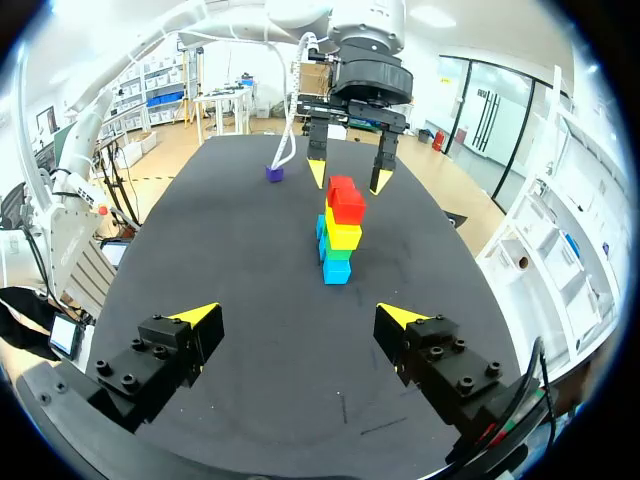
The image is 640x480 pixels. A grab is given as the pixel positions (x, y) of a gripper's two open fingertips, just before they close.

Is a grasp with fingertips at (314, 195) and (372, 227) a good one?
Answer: Yes

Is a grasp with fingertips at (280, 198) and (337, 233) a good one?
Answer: No

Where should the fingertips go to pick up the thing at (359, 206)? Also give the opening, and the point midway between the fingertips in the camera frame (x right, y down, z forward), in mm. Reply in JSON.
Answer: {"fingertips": [[321, 192], [367, 233]], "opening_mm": 90, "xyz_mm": [45, -28, 262]}

